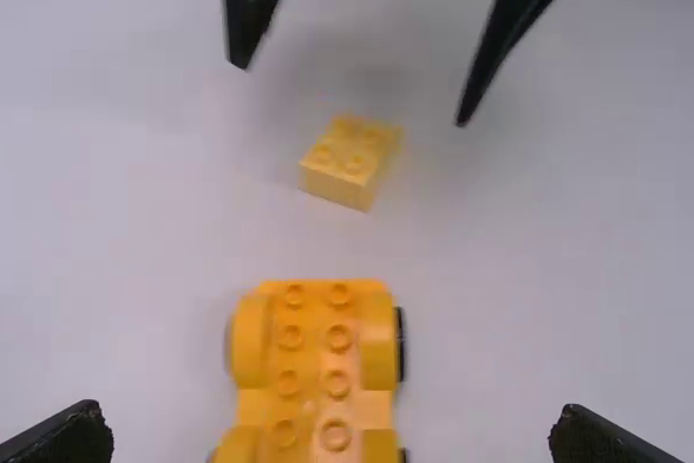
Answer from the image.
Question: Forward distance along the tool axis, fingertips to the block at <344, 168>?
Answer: I'd say 0.127 meters.

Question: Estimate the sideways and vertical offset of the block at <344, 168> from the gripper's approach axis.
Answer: It's 0.007 meters to the right and 0.021 meters up in the gripper's frame.

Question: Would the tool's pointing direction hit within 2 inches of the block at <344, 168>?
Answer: yes

